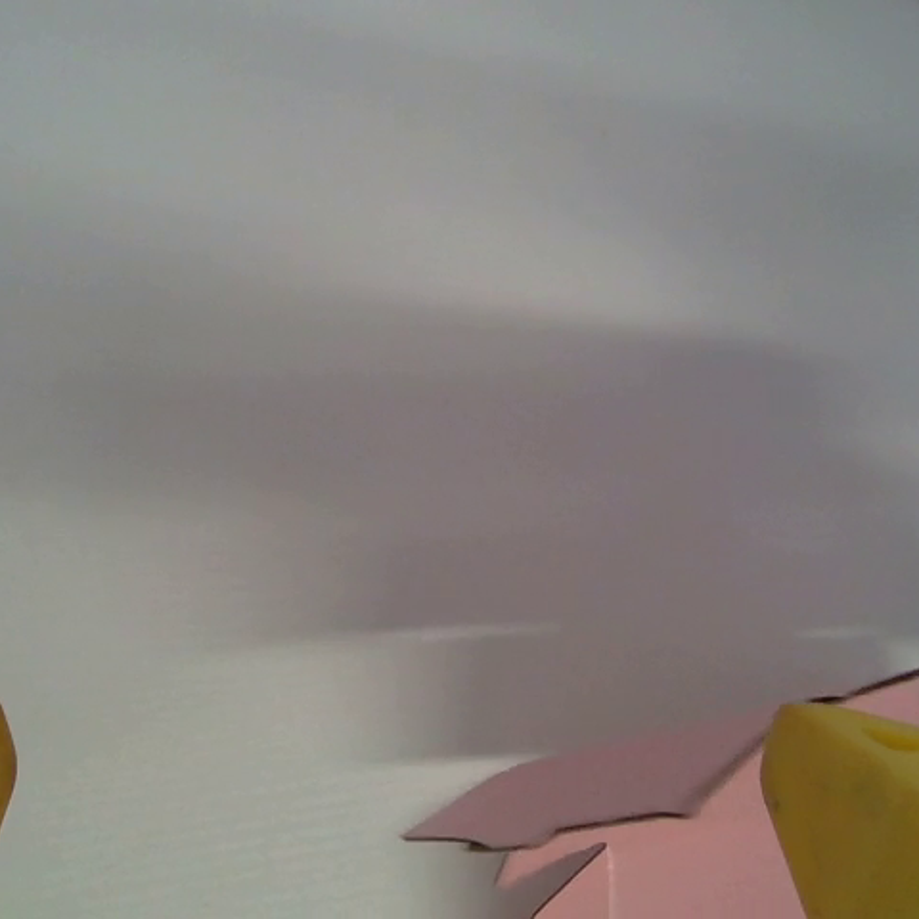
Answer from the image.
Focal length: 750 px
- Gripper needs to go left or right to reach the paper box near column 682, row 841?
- right
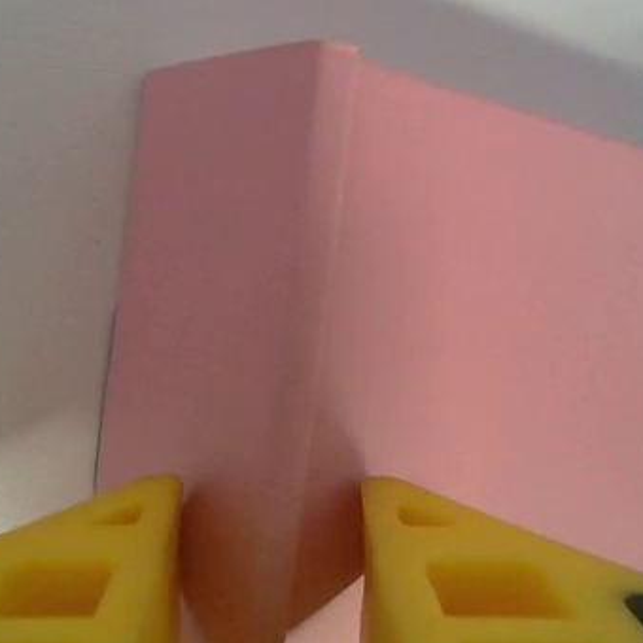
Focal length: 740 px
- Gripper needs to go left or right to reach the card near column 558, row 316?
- right
